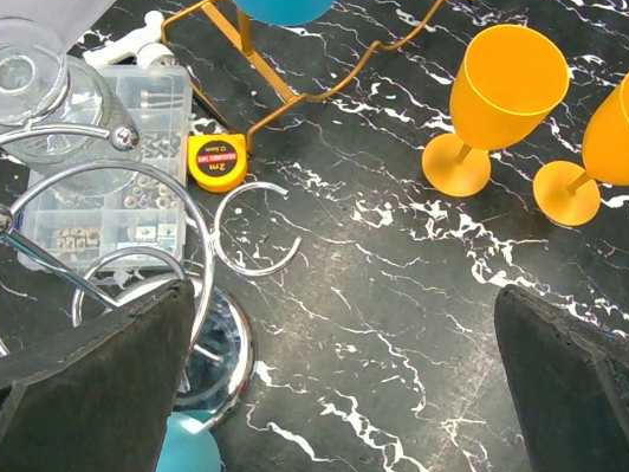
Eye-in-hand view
> how far away is the spot at (332, 296) from the camera in this shot
Close to 489 mm.
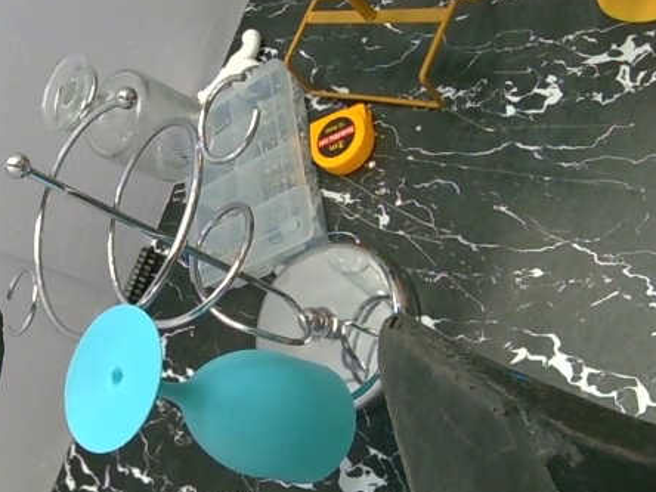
> how far away is the spot at (133, 483) from the camera in this shot
Close to 610 mm.
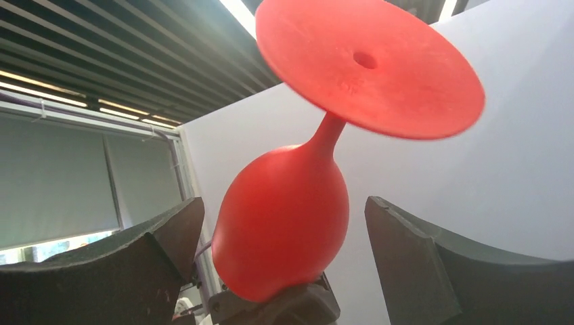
> how far away is the spot at (400, 252) from the camera in this shot
Close to 107 mm.
